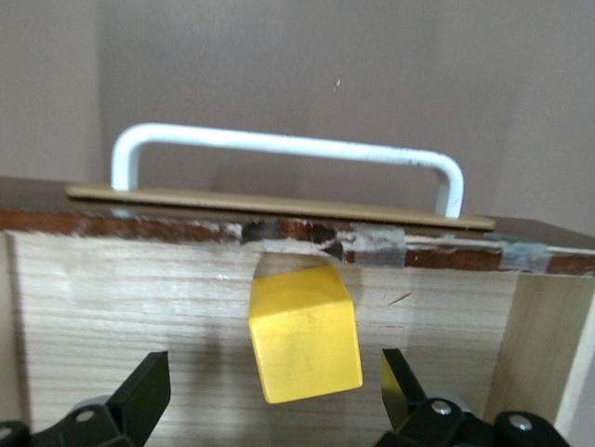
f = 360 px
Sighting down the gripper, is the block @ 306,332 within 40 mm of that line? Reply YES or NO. YES.
